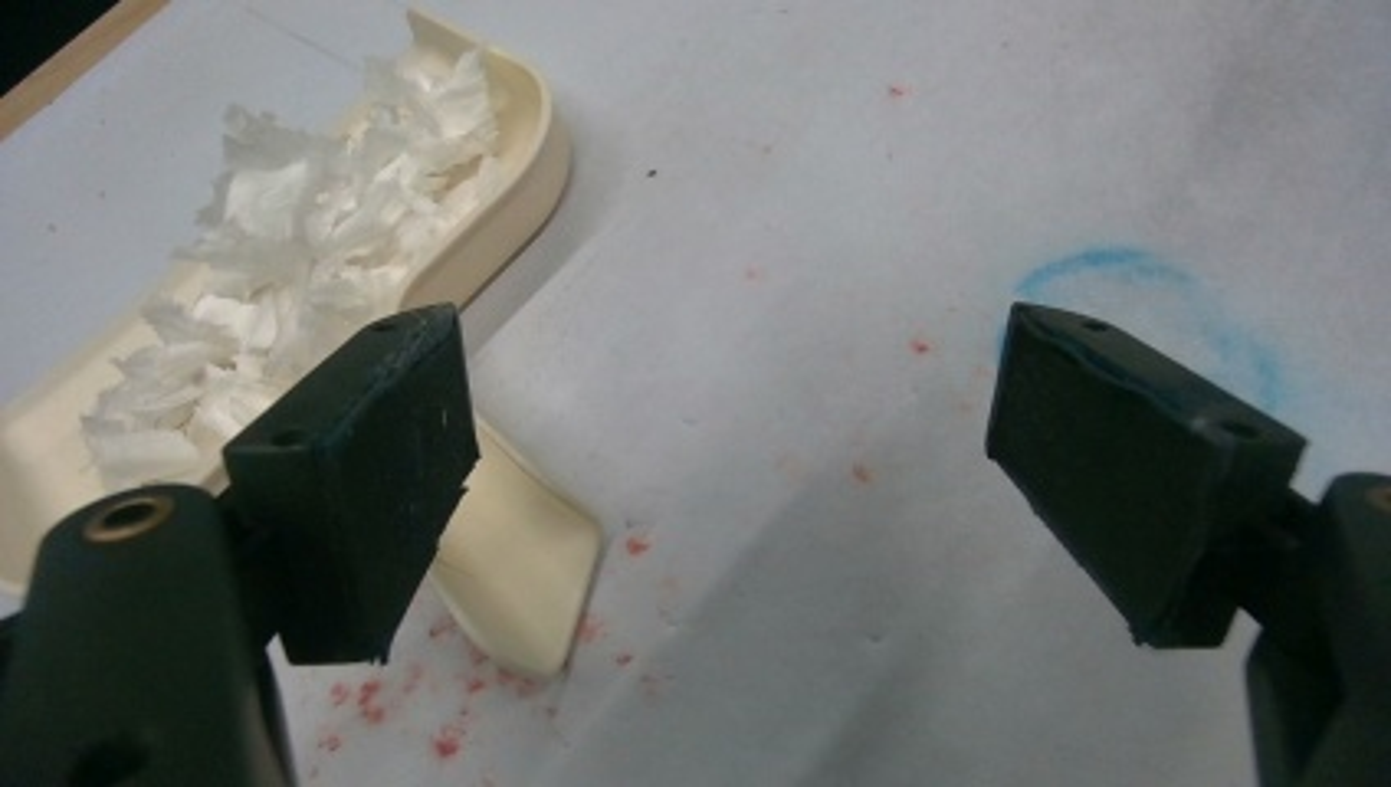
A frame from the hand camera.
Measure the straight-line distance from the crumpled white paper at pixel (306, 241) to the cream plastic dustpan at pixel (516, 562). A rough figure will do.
roughly 4 in
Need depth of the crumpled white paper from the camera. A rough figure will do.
Roughly 7 in from the viewpoint.
